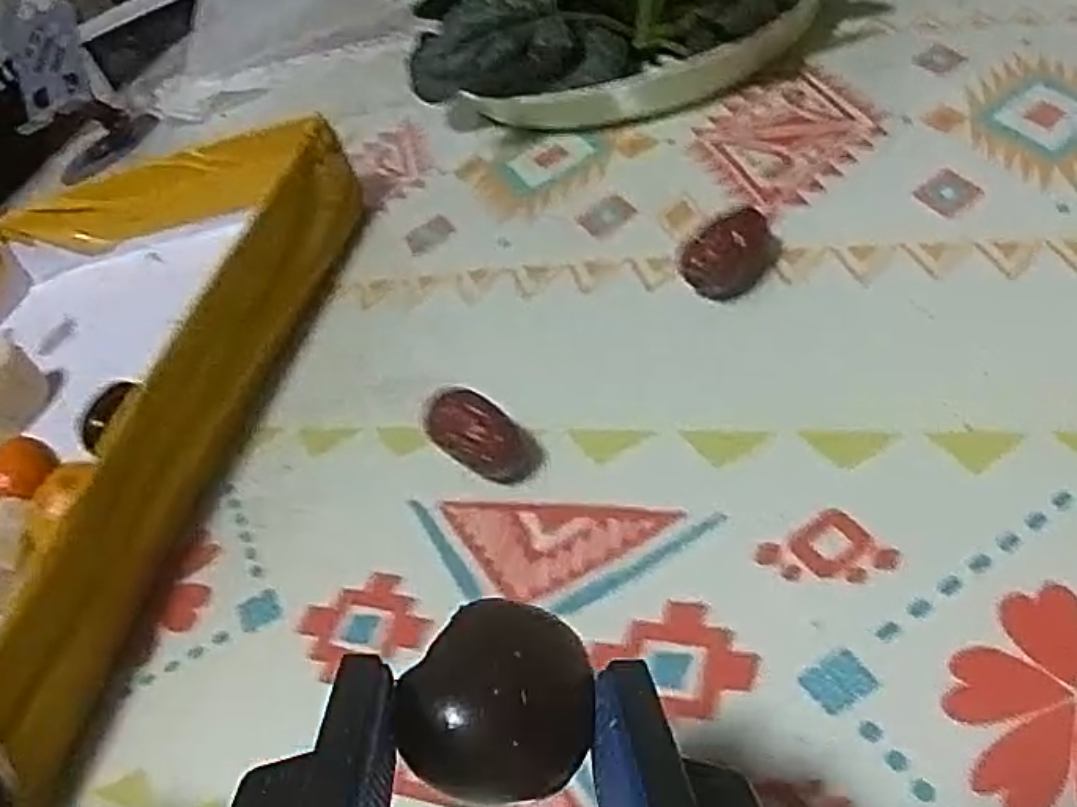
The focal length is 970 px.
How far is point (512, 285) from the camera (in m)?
0.31
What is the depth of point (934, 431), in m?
0.21
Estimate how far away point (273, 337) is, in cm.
32.7
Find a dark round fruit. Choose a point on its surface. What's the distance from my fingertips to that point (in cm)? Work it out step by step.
Where the fingertips would meet: pixel (487, 701), depth ≈ 12.9 cm
Dark round fruit: pixel (490, 714), depth ≈ 11.5 cm
Forward = object depth - fingertip depth = 11.5 - 12.9 = -1.4 cm
Right of the fingertips ≈ 0.0 cm
Down from the fingertips ≈ -0.2 cm
Distance = √(forward² + right² + down²) = √((-1.4)² + 0.0² + (-0.2)²) = 1.4 cm
